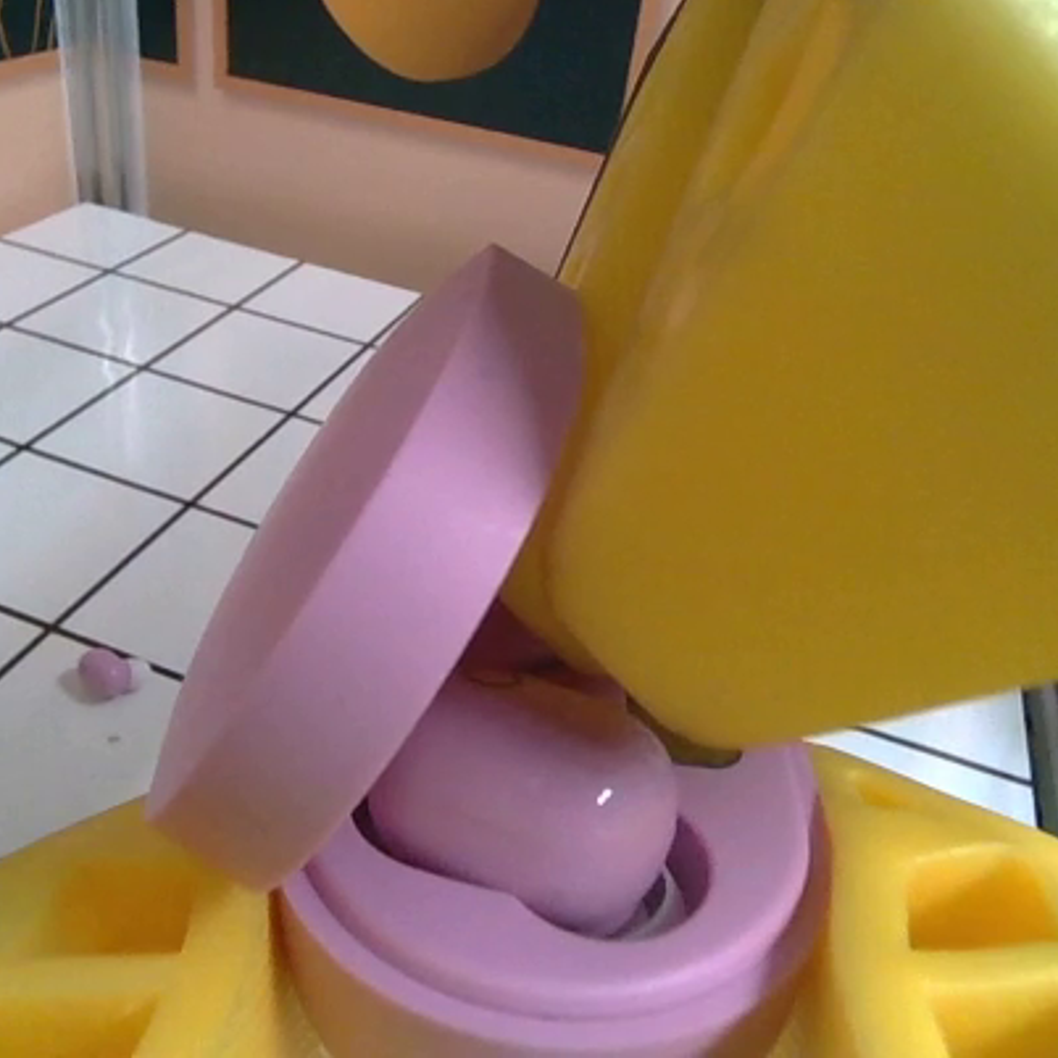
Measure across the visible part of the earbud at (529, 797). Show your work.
Real size: about 1.3 cm
Edges: (492, 889), (574, 689)
Size in pixels = sqrt((574 - 492)^2 + (889 - 689)^2) = 216 px
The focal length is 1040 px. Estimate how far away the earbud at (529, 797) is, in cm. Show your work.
Distance = focal length * real size / size in pixels = 1040 * 1.3 / 216 = 6.3 cm
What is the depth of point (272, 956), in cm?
6.1
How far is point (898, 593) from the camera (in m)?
0.05
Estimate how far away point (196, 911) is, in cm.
6.2
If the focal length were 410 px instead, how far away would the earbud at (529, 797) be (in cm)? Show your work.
Distance = focal length * real size / size in pixels = 410 * 1.3 / 216 = 2.5 cm
